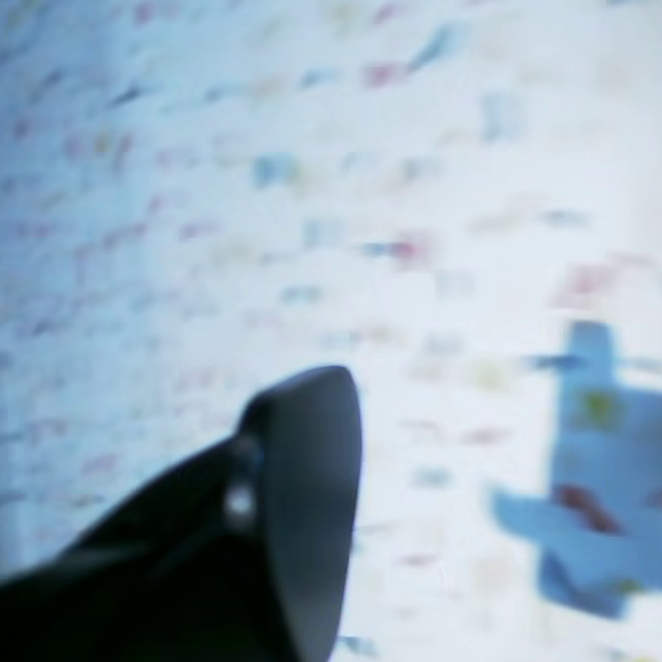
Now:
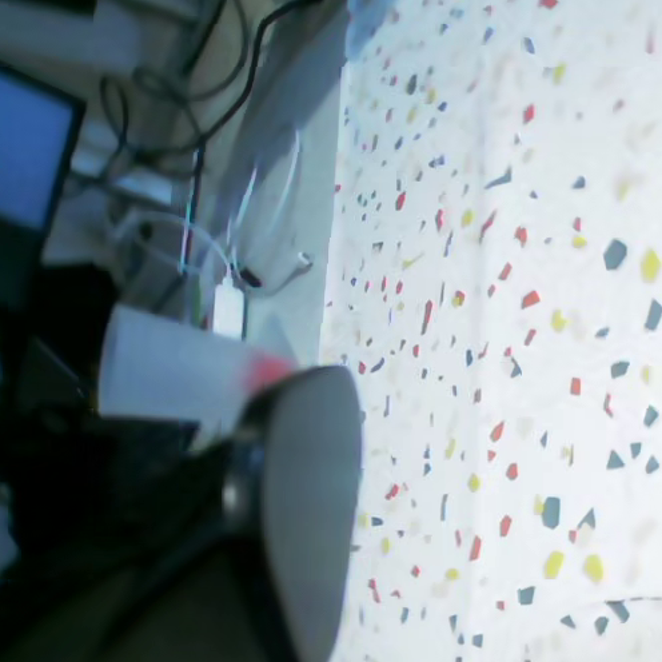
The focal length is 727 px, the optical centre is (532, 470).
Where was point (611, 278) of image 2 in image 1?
[264, 199]
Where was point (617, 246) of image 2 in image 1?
[263, 164]
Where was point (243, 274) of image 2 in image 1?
out of view
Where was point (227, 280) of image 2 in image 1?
out of view
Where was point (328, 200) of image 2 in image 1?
out of view
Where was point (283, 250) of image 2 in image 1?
out of view
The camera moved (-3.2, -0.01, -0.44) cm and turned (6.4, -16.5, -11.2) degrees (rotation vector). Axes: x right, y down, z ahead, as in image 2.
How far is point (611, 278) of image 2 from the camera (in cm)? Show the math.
In image 1: (264, 199)
Lens distortion: small
With the camera's turn undone = (264, 199) rotated by (-6.4, 16.5, 11.2) degrees = (533, 276)
Disparity in x = 533 - 611 = -78 px
Pixels from centre = 533 - 532 = 1 px
Depth = (focal length × move right - pixels from centre × move ahead) / disparity = (727 × (-3.2) - 1 × (-0.44)) / (-78) = (-2326.4 - (-0.44)) / (-78) = -2325.96 / (-78) = 29.8 cm
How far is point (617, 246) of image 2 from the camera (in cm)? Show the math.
In image 1: (263, 164)
Lens distortion: small
With the camera's turn undone = (263, 164) rotated by (-6.4, 16.5, 11.2) degrees = (539, 246)
Disparity in x = 539 - 617 = -78 px
Pixels from centre = 539 - 532 = 7 px
Depth = (focal length × move right - pixels from centre × move ahead) / disparity = (727 × (-3.2) - 7 × (-0.44)) / (-78) = (-2326.4 - (-3.08)) / (-78) = -2323.32 / (-78) = 29.8 cm
